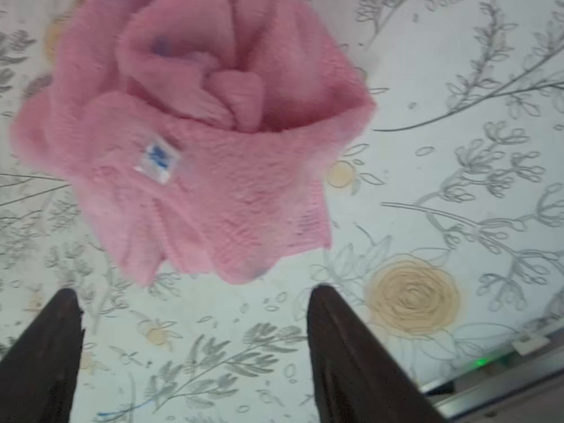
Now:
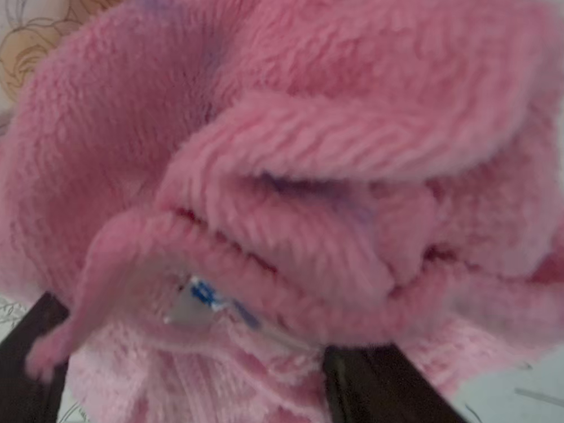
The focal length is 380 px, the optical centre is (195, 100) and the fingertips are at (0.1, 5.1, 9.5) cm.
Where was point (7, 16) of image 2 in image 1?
[49, 14]
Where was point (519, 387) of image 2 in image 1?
[382, 201]
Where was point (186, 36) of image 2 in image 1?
[132, 2]
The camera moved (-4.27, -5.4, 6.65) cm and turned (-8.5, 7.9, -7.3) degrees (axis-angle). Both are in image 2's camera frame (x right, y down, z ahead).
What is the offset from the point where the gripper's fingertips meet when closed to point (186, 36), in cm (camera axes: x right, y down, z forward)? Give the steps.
In image 1: (132, 2)
Lens distortion: small, but non-square pixels can throw off triangulation
Depth ≈ 7.5 cm
Right of the camera = (x - centre x) · depth / focal length = (186 - 195) · 7.5 / 380 = -0.2 cm
Down from the camera = (y - centre y) · depth / focal length = (36 - 100) · 7.5 / 380 = -1.3 cm
From the fingertips = (right, down, depth) - fingertips = (-0.2, -1.3, 7.5) - (0.1, 5.1, 9.5) = (-0.3, -6.4, -2.0) cm
Would the fingertips close on that exact spot? no
